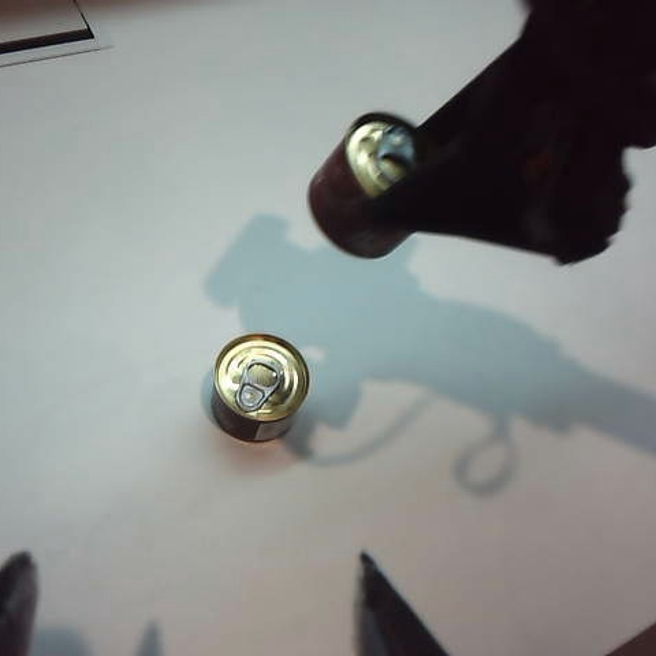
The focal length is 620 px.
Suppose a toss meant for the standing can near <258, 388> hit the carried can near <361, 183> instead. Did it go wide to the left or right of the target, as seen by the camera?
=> right
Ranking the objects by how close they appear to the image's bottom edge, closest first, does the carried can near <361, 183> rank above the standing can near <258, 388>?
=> no
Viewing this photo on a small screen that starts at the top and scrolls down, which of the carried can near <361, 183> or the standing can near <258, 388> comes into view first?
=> the carried can
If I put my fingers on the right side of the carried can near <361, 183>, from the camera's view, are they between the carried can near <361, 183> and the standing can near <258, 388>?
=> no
